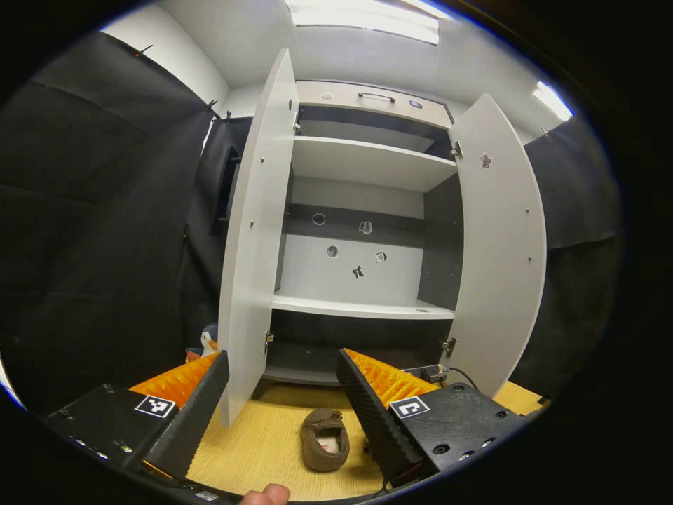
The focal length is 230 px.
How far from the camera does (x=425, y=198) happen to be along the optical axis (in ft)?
2.983

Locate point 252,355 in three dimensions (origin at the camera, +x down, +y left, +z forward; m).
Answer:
(0.234, 0.156, 0.377)

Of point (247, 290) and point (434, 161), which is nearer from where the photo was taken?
point (247, 290)

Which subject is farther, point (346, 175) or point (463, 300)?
point (346, 175)

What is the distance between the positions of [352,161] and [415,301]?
66.6 centimetres

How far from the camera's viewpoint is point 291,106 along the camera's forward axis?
457 millimetres

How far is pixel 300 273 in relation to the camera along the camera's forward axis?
877 millimetres

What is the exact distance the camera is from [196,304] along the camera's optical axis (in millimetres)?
1094

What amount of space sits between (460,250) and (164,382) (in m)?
0.709

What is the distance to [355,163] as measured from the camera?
0.718 meters

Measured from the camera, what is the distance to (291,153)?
0.549 metres

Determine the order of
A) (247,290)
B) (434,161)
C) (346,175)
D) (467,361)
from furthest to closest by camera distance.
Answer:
(346,175) > (434,161) > (467,361) > (247,290)

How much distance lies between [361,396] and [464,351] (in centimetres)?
53.0

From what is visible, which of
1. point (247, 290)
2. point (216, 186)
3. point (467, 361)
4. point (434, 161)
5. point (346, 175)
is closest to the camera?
point (247, 290)

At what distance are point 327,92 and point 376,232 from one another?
2.104ft

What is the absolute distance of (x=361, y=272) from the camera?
2.953 feet

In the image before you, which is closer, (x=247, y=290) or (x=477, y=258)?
(x=247, y=290)

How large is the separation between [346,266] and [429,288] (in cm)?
34.5

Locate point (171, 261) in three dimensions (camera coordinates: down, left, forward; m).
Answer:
(0.054, 0.827, 0.911)

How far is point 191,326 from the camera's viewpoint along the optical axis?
3.419 feet

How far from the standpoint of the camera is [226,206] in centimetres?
126.0

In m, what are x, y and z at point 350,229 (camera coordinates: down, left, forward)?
(-0.103, -0.059, 0.897)

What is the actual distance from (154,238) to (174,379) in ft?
3.468
